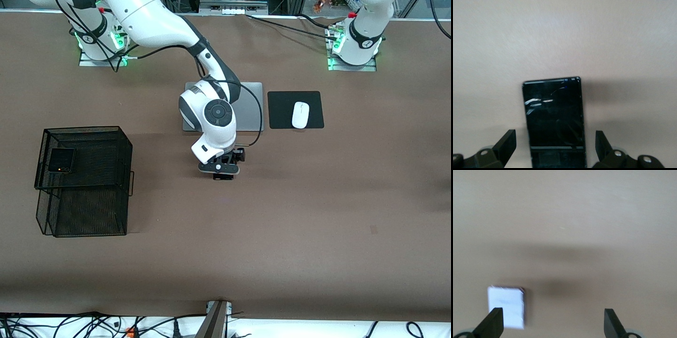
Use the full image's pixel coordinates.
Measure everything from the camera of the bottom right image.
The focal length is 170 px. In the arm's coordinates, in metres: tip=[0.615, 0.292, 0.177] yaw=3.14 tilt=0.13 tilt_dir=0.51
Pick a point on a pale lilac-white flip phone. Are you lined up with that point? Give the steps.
Pale lilac-white flip phone: at (506, 306)
Where the gripper would land: (569, 264)
Error right in the picture ≈ -0.133 m
Error up in the picture ≈ -0.087 m
Picture right, in the arm's axes = (cos(yaw), sin(yaw)) = (cos(3.14), sin(3.14)) = (-1.000, 0.002)
Picture up, in the arm's axes = (-sin(yaw), cos(yaw)) = (-0.002, -1.000)
Move = error right * picture right + error up * picture up = -0.133 * (-1.000, 0.002) + (-0.087) * (-0.002, -1.000) = (0.133, 0.087) m
Goal = tip + move = (0.615, 0.292) + (0.133, 0.087) = (0.748, 0.379) m
Distance to move = sqrt(0.133^2 + 0.087^2) = 0.159 m
Lined up (within 0.02 m)? 0.159 >= 0.02, so no
